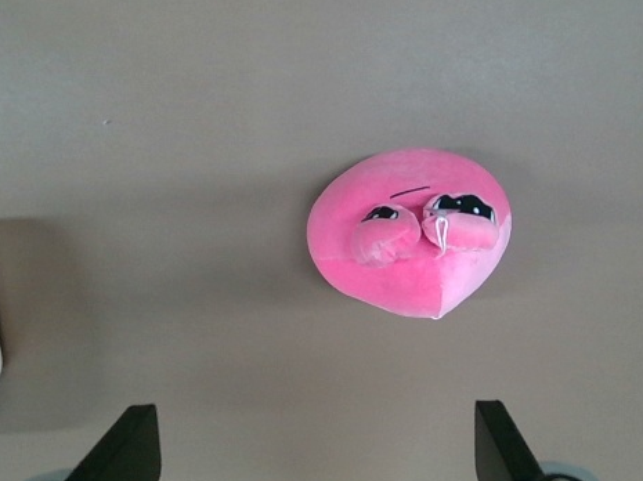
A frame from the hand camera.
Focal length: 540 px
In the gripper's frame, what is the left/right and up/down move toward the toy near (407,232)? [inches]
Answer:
2.0 in right and 0.9 in up
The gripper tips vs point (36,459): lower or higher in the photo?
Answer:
Higher
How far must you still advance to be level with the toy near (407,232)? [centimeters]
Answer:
About 21.6 cm
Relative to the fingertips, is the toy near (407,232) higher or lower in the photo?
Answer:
Higher
